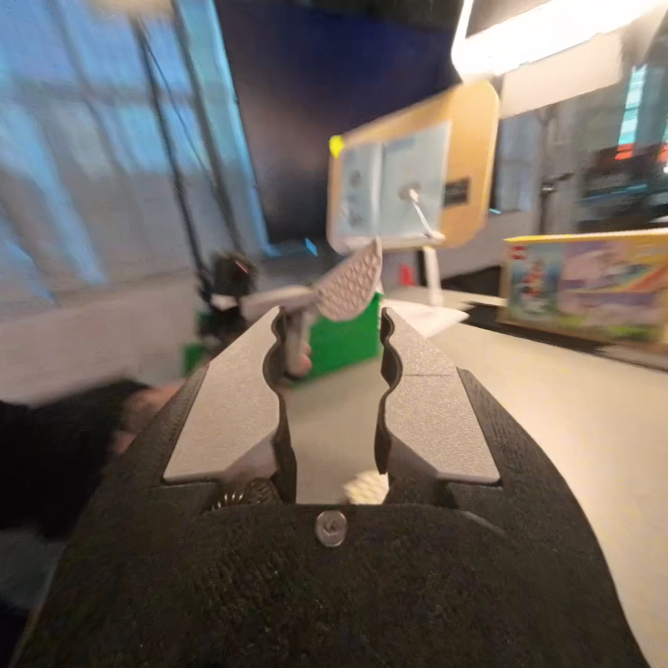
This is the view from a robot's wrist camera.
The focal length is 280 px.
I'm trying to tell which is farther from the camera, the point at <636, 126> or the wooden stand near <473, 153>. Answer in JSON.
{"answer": "point at <636, 126>"}
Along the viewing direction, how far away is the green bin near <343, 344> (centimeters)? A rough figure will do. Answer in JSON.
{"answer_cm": 42}
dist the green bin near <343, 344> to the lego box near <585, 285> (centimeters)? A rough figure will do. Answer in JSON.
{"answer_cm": 34}
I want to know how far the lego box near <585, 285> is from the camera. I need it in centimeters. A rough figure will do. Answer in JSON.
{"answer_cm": 38}
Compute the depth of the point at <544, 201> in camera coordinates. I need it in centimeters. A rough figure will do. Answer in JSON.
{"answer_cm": 59}
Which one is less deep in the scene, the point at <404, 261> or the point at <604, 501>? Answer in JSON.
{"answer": "point at <604, 501>"}
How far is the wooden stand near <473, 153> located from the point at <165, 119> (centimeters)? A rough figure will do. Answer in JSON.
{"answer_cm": 275}
